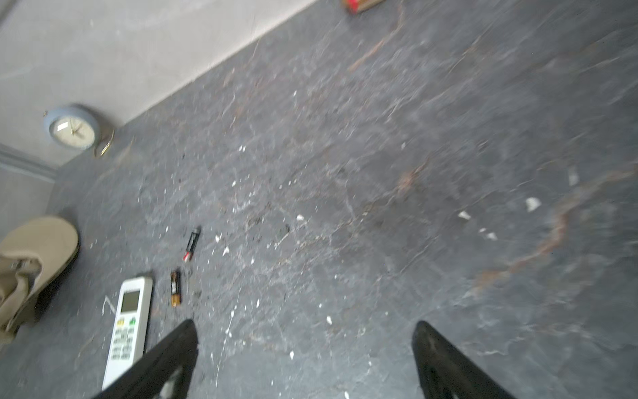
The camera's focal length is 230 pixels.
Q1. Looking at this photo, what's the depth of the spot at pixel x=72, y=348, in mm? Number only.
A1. 348

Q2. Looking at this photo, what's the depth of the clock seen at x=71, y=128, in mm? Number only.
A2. 466

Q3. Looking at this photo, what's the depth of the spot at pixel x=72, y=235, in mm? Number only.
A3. 441

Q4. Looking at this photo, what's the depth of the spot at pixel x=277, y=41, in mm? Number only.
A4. 389

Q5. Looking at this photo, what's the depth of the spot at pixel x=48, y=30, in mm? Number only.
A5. 366

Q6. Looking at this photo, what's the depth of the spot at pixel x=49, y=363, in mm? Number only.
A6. 359

